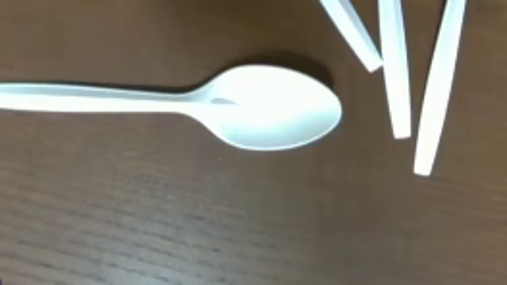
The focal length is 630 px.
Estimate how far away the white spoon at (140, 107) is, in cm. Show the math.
Physical span ≈ 15.1 cm
Edges: (0, 107), (340, 107)
Span in pixels = 340 − 0 = 340 px
Depth = focal length × physical span / span in pixels = 630 × 15.1 / 340 = 28.0 cm
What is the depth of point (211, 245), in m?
0.286
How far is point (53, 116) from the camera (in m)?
0.280
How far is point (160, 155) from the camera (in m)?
0.284
